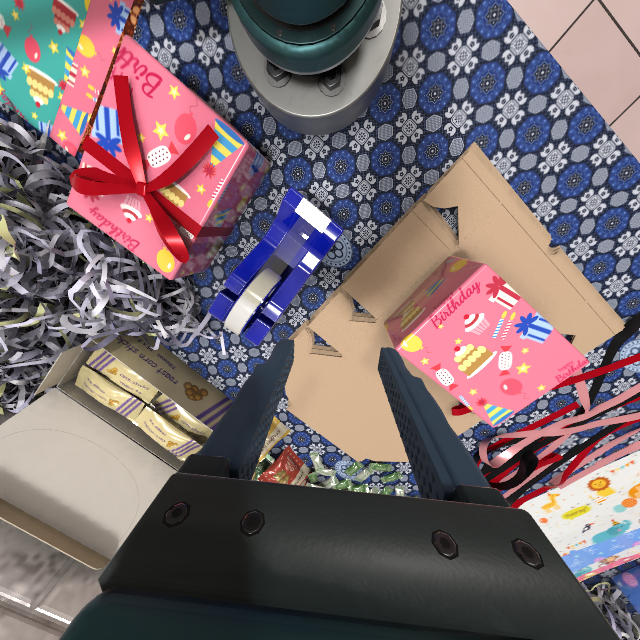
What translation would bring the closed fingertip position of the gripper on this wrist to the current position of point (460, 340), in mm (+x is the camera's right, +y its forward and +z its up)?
(133, 82, 3)

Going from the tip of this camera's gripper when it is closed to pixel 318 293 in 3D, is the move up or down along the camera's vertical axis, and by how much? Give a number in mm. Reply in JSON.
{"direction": "up", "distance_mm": 60}

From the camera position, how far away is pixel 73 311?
12.38 inches

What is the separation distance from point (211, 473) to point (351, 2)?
271mm

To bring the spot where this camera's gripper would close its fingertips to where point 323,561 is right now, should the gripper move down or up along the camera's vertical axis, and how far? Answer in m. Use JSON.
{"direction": "down", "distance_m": 0.018}

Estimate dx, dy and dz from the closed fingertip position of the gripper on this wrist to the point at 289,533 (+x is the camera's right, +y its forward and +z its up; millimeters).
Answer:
(-17, -120, -17)

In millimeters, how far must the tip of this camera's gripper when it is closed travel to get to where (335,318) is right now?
172

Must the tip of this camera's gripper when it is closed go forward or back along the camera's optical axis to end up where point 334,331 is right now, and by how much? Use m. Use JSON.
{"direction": "forward", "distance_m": 0.176}

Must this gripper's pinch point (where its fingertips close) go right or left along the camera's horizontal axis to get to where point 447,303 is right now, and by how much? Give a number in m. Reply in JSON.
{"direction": "right", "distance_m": 0.113}

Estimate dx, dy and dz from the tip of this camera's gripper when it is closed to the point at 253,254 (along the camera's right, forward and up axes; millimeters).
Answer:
(-82, 91, 93)

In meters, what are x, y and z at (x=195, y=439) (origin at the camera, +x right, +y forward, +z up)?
(-0.191, 0.371, -0.183)

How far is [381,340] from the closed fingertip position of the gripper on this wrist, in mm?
191

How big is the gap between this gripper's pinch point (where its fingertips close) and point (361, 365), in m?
0.203

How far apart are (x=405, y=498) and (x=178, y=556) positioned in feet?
0.148

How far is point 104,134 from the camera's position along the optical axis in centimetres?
21.8

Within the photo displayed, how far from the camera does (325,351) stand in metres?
0.359

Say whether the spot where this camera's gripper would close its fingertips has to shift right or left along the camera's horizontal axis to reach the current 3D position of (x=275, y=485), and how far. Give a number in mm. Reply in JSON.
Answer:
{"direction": "left", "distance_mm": 21}

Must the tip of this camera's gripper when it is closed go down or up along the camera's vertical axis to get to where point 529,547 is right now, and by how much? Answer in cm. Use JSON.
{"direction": "down", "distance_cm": 2.0}

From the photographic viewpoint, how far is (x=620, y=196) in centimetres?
26.8

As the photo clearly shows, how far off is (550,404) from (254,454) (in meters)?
0.473
